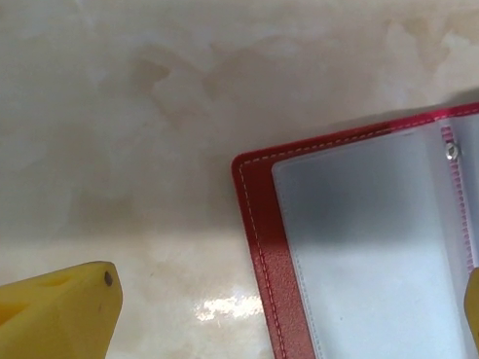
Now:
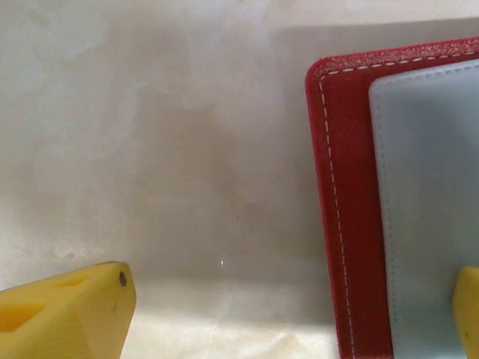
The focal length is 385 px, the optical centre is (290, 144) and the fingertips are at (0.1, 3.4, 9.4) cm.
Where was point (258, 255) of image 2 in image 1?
[169, 301]
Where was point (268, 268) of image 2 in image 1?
[177, 310]
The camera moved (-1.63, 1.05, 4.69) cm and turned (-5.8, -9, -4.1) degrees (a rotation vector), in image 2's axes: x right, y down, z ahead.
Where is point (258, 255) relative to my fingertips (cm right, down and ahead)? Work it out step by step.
In image 1: (169, 301)
Lens distortion: small
Corrected for the turn = (169, 301) rotated by (5.8, 9, 4.1) degrees = (227, 246)
Disparity in x = 227 − 258 = -31 px
Pixels from centre = 227 − 290 = -63 px
Depth = (focal length × move right − pixels from centre × move ahead) ÷ disparity = (385 × (-1.63) − (-63) × 4.69) ÷ (-31) = (-627.55 − (-295.47)) ÷ (-31) = -332.08 ÷ (-31) = 10.7 cm
Right of the camera = (x − centre x) × depth ÷ focal length = (258 − 290) × 10.7 ÷ 385 = -0.9 cm
Down from the camera = (y − centre y) × depth ÷ focal length = (255 − 144) × 10.7 ÷ 385 = 3.1 cm
Offset = (right, down, depth) − fingertips = (-0.9, 3.1, 10.7) − (0.1, 3.4, 9.4) = (-1.0, -0.3, 1.3) cm
Would closing now pinch that exact spot? maybe
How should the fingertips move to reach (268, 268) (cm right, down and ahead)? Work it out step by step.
In image 1: (177, 310)
Lens distortion: small
Corrected for the turn = (177, 310) rotated by (5.8, 9, 4.1) degrees = (234, 255)
Disparity in x = 234 − 268 = -34 px
Pixels from centre = 234 − 290 = -56 px
Depth = (focal length × move right − pixels from centre × move ahead) ÷ disparity = (385 × (-1.63) − (-56) × 4.69) ÷ (-34) = (-627.55 − (-262.64)) ÷ (-34) = -364.91 ÷ (-34) = 10.7 cm
Right of the camera = (x − centre x) × depth ÷ focal length = (268 − 290) × 10.7 ÷ 385 = -0.6 cm
Down from the camera = (y − centre y) × depth ÷ focal length = (268 − 144) × 10.7 ÷ 385 = 3.4 cm
Offset = (right, down, depth) − fingertips = (-0.6, 3.4, 10.7) − (0.1, 3.4, 9.4) = (-0.7, 0.0, 1.3) cm
Would closing now pinch that exact spot? maybe
